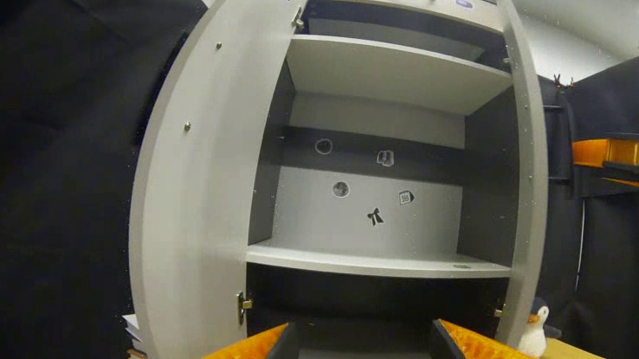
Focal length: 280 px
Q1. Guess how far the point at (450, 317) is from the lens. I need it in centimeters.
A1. 56.3 cm

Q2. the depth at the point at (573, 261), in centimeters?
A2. 79.4 cm

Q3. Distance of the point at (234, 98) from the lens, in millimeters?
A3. 287 mm

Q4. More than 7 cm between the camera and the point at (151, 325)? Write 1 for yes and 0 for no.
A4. 1

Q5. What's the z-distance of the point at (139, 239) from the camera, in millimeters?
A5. 154 mm

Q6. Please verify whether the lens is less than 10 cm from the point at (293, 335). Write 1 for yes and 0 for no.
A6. 0

